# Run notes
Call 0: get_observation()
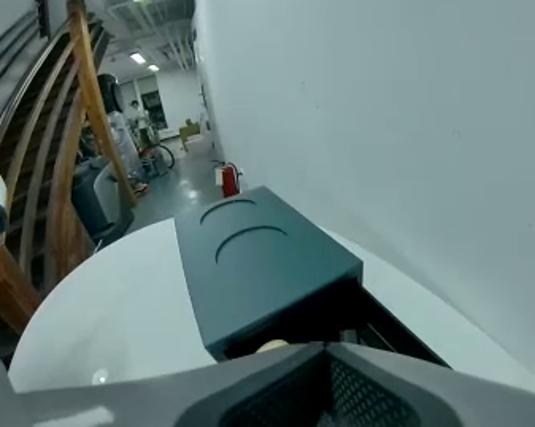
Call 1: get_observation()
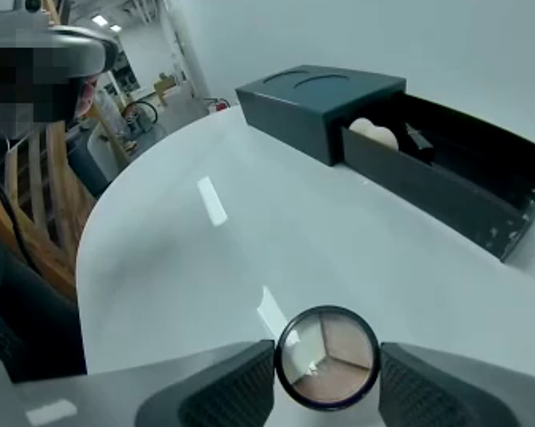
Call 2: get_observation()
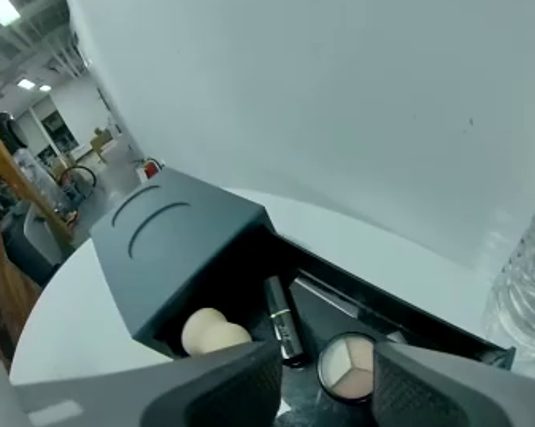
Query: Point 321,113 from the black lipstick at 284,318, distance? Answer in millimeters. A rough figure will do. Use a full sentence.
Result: Point 321,113 and the black lipstick at 284,318 sit about 178 mm from each other.
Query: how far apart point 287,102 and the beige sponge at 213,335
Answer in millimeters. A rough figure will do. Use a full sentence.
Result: From point 287,102 to the beige sponge at 213,335 it is 221 mm.
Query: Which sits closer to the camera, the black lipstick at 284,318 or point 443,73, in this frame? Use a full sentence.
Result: Weighing the black lipstick at 284,318 against point 443,73 for camera distance, the nearer is point 443,73.
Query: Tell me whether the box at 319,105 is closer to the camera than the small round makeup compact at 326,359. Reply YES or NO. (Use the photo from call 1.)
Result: NO
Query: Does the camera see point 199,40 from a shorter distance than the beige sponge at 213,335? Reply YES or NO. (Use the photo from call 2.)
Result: NO
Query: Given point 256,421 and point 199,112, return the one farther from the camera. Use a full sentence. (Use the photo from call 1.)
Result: Measured from the camera, the farther of point 256,421 and point 199,112 is point 199,112.
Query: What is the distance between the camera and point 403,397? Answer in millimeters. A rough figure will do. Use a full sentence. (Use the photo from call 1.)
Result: Point 403,397 is at a depth of 64 mm.
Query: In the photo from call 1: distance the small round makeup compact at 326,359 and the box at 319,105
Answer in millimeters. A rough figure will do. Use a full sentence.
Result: The estimated distance from the box at 319,105 to the small round makeup compact at 326,359 is 248 mm.
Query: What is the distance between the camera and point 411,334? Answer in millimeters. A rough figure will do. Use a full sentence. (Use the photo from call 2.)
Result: Point 411,334 is at a depth of 147 mm.
